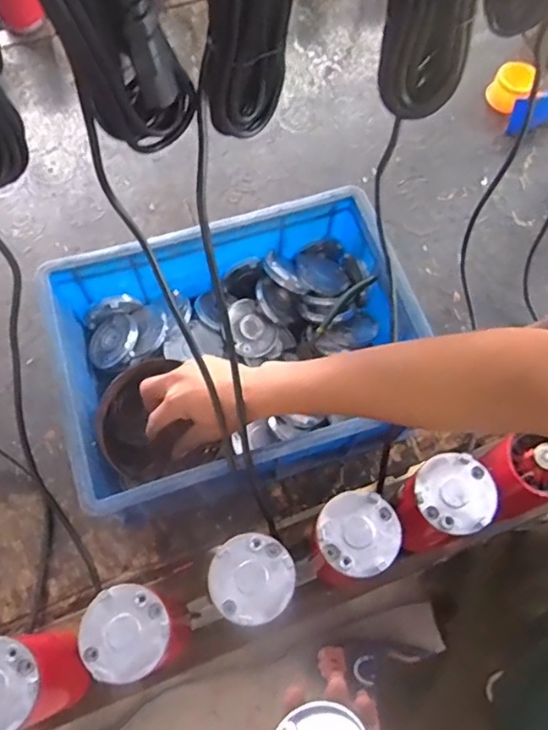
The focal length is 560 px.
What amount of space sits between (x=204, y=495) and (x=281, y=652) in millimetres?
864

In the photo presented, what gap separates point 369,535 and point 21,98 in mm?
906

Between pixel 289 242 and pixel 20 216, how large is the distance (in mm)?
425

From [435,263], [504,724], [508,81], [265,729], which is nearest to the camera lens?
[504,724]

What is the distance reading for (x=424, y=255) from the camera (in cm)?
85.1

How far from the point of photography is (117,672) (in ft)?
1.541

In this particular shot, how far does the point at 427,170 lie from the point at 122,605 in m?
0.781

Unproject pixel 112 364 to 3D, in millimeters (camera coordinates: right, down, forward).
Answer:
(-202, -1, 707)

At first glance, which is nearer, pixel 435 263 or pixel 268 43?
pixel 268 43

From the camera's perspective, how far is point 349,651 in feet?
4.462

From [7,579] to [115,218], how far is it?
1.697 ft

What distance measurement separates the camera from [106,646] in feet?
1.565

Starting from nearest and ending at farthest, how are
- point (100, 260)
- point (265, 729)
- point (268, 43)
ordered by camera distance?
point (268, 43) → point (100, 260) → point (265, 729)

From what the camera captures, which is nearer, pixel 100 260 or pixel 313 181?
pixel 100 260

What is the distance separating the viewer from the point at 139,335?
71.2 cm

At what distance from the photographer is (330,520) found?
0.514m

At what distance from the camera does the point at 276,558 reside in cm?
50.4

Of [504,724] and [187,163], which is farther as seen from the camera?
[187,163]

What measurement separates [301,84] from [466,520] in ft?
2.609

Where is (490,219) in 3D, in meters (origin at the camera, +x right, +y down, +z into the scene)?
(0.338, -0.228, 0.880)

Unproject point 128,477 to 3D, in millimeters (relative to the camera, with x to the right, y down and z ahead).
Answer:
(-172, 134, 667)

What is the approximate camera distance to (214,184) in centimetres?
90.1

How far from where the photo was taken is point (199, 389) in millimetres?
550
